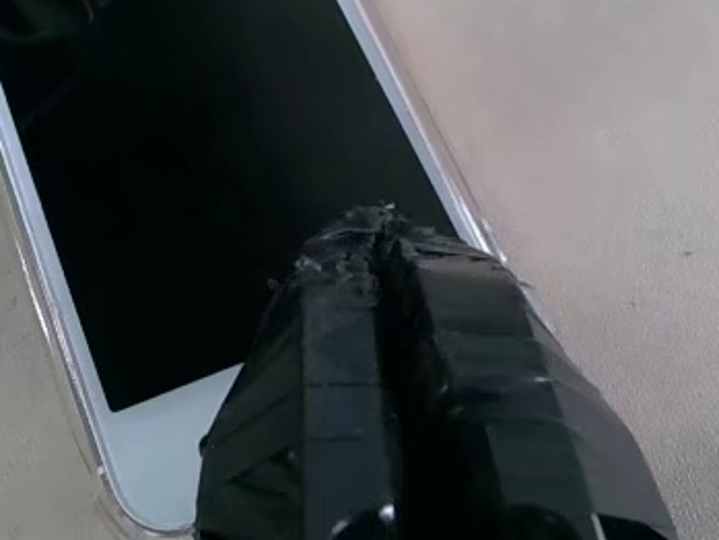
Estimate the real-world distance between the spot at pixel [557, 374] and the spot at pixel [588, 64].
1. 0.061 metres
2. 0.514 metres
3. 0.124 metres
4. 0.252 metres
1. 0.061 metres
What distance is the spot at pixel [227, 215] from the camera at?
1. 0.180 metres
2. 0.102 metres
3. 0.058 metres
2. 0.102 metres
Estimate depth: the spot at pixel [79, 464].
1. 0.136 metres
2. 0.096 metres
2. 0.096 metres
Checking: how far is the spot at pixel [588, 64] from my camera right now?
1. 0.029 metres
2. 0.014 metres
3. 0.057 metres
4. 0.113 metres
4. 0.113 metres
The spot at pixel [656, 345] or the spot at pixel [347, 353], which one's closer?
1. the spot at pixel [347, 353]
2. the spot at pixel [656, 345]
1. the spot at pixel [347, 353]
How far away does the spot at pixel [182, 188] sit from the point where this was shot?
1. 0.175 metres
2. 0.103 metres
2. 0.103 metres
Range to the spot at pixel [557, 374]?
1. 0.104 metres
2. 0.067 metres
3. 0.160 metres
2. 0.067 metres
